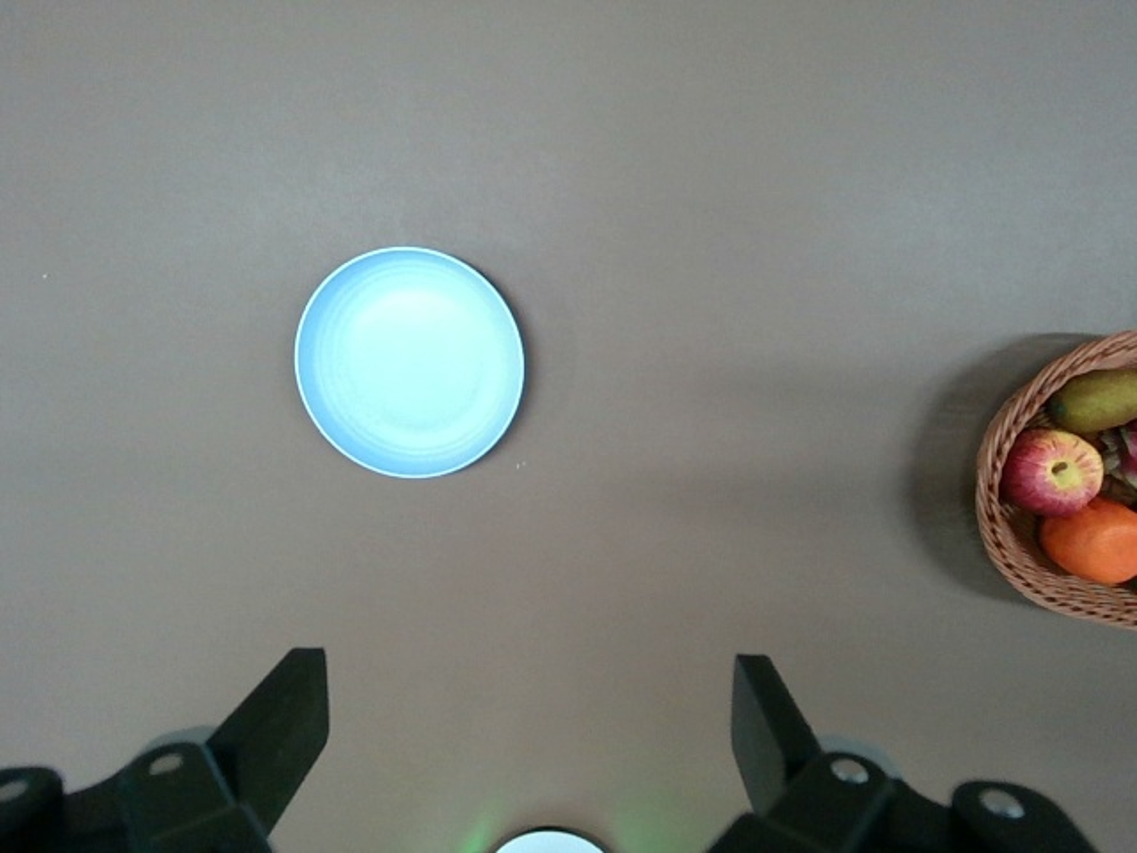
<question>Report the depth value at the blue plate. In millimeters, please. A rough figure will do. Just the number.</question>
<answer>611</answer>
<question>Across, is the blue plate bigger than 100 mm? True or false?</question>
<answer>True</answer>
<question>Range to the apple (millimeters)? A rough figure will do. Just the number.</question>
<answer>544</answer>
